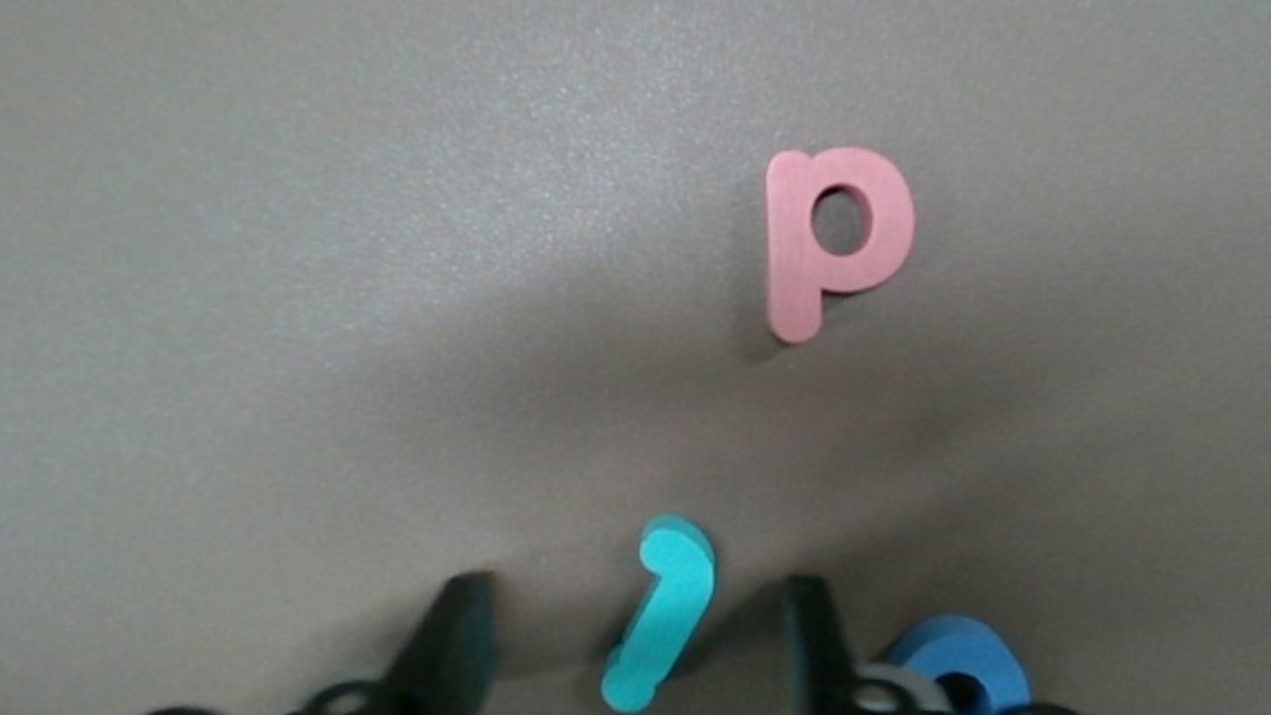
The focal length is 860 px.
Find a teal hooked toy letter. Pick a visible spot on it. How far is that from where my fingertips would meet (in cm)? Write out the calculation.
Where the fingertips would meet: at (635, 619), depth ≈ 16.4 cm
Teal hooked toy letter: at (654, 616), depth ≈ 14.8 cm
Ahead = object depth - fingertip depth = 14.8 - 16.4 = -1.6 cm
Right of the fingertips ≈ 0.4 cm
Down from the fingertips ≈ -0.7 cm
Straight-line distance = √(ahead² + right² + down²) = √((-1.6)² + 0.4² + (-0.7)²) = 1.8 cm
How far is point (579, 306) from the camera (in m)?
0.15
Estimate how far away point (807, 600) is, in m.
0.15
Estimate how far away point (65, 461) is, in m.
0.15
